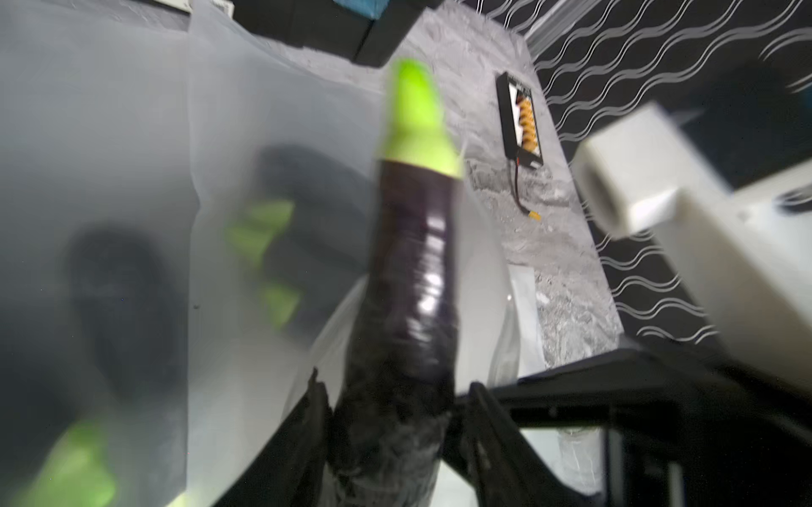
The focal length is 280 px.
required vertical gripper shift to the translucent zip-top bag @ (132, 132), wrist frame ... Up by 64mm.
the translucent zip-top bag @ (132, 132) lateral offset relative to the gripper ... Left by 169mm.
